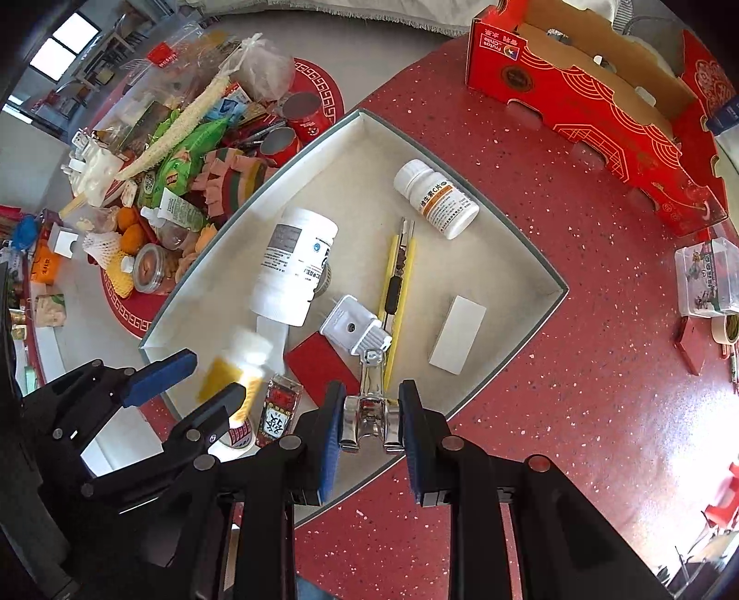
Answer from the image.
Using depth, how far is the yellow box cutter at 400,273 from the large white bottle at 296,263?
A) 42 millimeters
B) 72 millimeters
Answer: B) 72 millimeters
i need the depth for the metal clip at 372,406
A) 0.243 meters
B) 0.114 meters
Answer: B) 0.114 meters
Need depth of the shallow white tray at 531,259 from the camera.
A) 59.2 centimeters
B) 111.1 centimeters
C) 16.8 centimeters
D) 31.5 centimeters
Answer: C) 16.8 centimeters
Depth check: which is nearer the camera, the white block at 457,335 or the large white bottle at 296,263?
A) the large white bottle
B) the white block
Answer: A) the large white bottle
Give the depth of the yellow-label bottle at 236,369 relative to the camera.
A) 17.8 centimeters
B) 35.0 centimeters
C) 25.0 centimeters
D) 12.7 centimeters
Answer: A) 17.8 centimeters
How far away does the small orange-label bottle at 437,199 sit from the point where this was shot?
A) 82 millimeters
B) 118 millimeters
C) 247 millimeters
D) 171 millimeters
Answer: D) 171 millimeters
